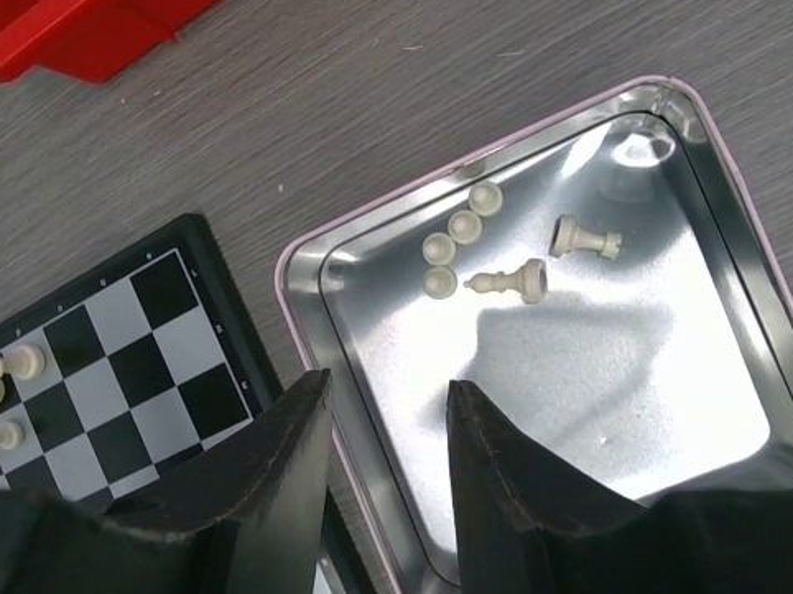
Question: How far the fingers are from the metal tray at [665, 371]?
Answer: about 184 millimetres

